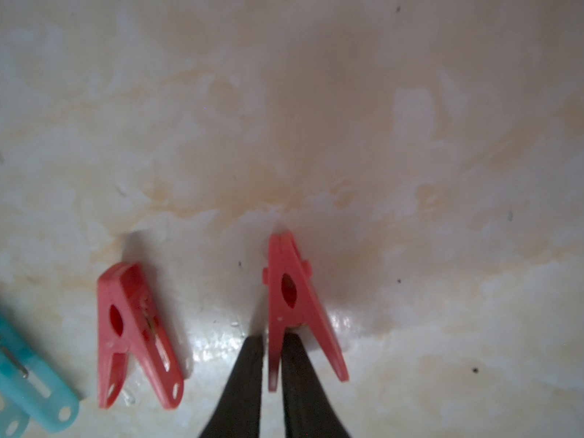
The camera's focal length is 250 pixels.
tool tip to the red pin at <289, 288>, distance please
Around 0.033 meters.
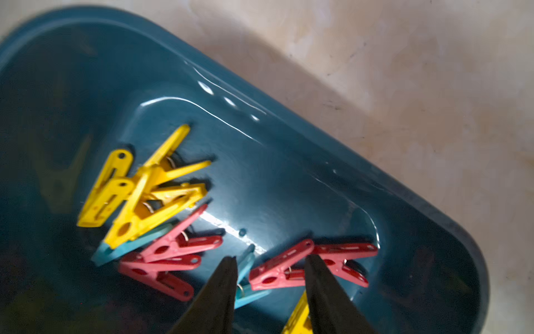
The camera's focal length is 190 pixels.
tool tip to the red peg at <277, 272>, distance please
Around 0.053 meters.
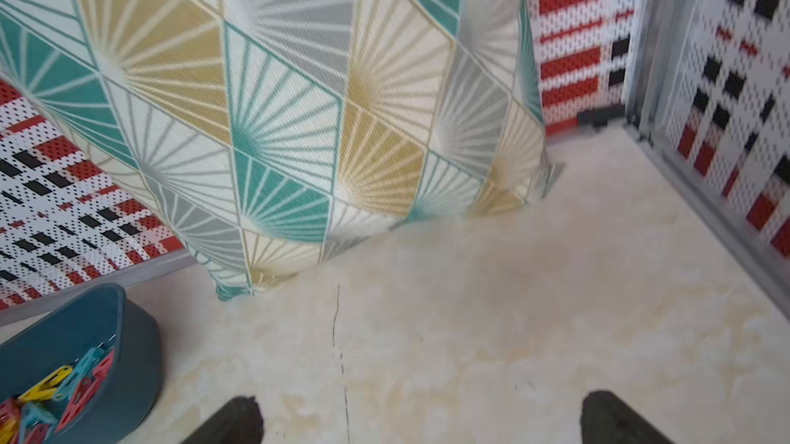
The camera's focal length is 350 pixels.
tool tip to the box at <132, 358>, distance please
Around 0.385 meters.
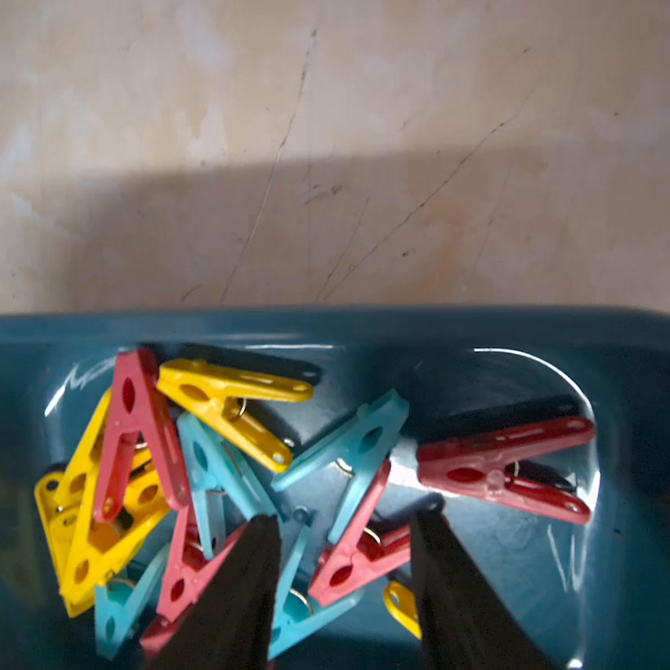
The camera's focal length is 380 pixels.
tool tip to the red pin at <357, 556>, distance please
Around 0.047 meters.
